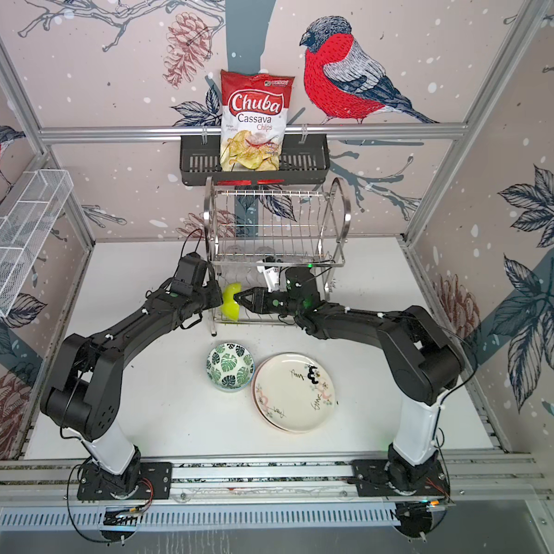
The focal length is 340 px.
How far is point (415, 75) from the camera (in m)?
0.862
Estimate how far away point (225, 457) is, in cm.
78.6
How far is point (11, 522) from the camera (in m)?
0.704
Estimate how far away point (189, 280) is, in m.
0.713
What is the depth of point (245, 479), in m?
0.760
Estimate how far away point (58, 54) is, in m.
0.820
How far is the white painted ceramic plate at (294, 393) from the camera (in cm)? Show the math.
Endpoints: (252, 393), (336, 393)
Physical size ≈ 20.9 cm
Size in pixels = 336 − 252 = 84 px
Depth = focal length × physical size / size in pixels = 340 × 20.9 / 84 = 84.6 cm
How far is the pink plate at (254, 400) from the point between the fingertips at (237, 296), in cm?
26.4
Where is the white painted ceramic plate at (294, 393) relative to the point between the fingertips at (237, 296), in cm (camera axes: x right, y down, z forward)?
14.2, 23.6, -6.8
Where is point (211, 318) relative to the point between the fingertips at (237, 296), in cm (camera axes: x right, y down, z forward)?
-7.1, 6.1, 1.6
